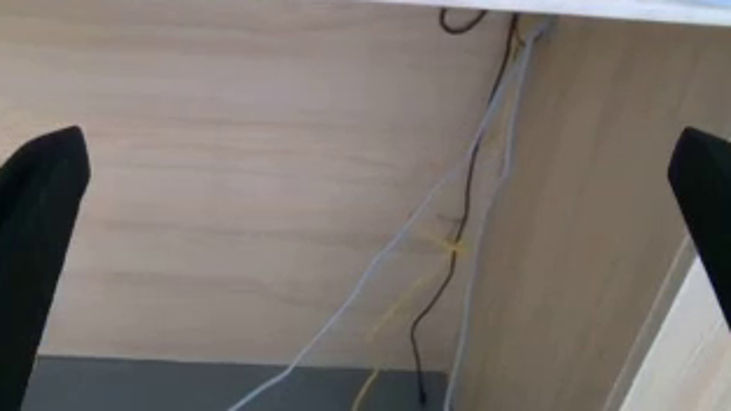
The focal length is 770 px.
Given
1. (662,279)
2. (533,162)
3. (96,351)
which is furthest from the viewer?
(96,351)

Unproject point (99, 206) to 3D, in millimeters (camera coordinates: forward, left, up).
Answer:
(1144, 403, -2)

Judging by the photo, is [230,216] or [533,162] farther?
[230,216]

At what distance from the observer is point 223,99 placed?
3.351 feet

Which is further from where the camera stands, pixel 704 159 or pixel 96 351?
pixel 96 351

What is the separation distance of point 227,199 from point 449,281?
1.213ft

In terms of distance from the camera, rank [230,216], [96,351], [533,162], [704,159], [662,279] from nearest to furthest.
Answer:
[704,159] < [662,279] < [533,162] < [230,216] < [96,351]

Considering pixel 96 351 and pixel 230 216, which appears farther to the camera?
pixel 96 351

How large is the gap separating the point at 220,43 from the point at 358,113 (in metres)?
0.21

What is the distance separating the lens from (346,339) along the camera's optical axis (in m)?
1.33

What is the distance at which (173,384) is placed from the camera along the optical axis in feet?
4.28

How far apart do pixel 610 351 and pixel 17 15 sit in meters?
0.78

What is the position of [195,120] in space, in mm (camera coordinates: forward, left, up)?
(1045, 234, 118)

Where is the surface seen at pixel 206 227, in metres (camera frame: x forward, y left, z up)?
(1.175, 0.244, -0.034)

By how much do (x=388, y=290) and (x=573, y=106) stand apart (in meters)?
0.52

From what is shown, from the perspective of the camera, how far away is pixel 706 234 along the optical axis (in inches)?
4.91

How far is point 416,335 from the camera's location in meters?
1.30

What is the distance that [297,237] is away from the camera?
1.18 metres

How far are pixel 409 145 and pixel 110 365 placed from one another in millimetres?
669

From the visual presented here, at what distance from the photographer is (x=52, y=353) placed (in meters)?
1.35

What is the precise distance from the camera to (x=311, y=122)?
1049mm

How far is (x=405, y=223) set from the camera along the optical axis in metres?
1.16

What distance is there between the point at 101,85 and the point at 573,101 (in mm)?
602
